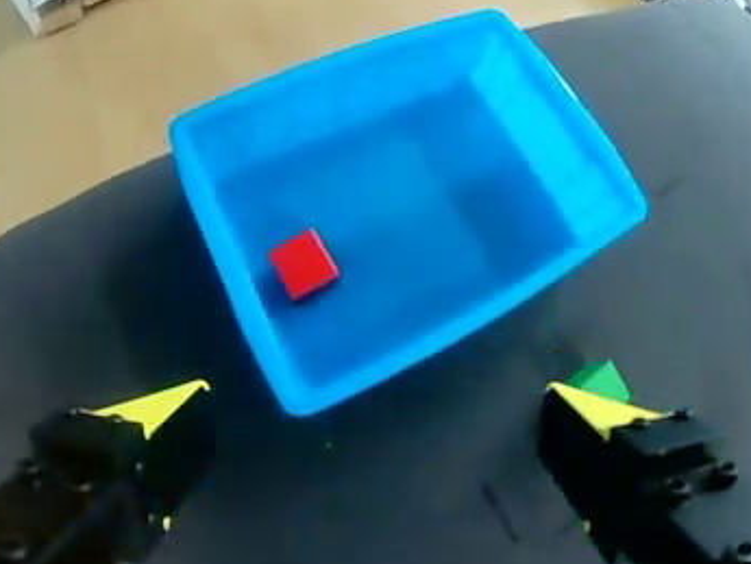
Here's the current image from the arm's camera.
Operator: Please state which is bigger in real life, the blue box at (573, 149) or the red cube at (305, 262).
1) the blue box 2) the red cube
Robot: 1
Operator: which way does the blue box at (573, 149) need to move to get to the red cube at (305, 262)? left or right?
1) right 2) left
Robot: 2
